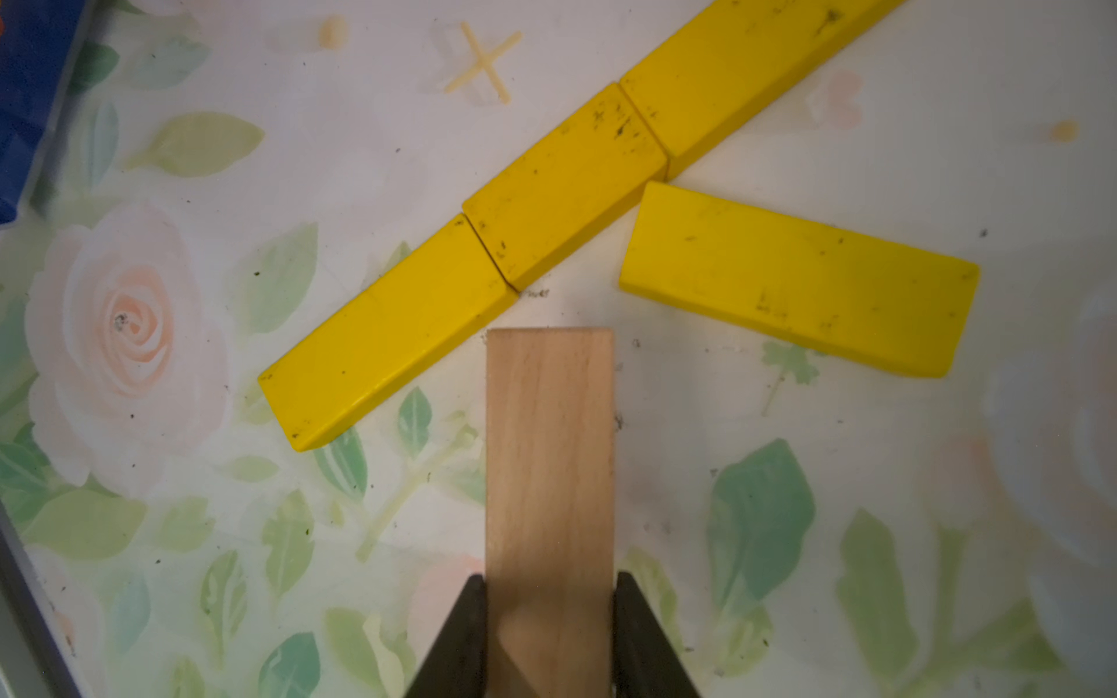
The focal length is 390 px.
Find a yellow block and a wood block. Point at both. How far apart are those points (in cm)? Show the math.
Yellow block: at (867, 299), depth ≈ 11.0 cm
Wood block: at (548, 512), depth ≈ 8.7 cm
Gap in the image plane ≈ 10.1 cm
Depth gap = 11.0 - 8.7 = 2.3 cm
Distance = sqrt(gap in the image plane^2 + depth gap^2) = sqrt(10.1^2 + 2.3^2) = 10.4 cm
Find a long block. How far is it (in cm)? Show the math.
Position in the image: (576, 180)
Edges: (488, 250), (646, 125)
Size in pixels = sqrt((646 - 488)^2 + (250 - 125)^2) = 201 px
Real size ≈ 6.0 cm
Distance from the camera = focal length * real size / size in pixels = 390 * 6.0 / 201 = 11.6 cm
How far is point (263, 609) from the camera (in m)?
0.152
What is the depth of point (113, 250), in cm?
16.2
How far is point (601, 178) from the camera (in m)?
0.120
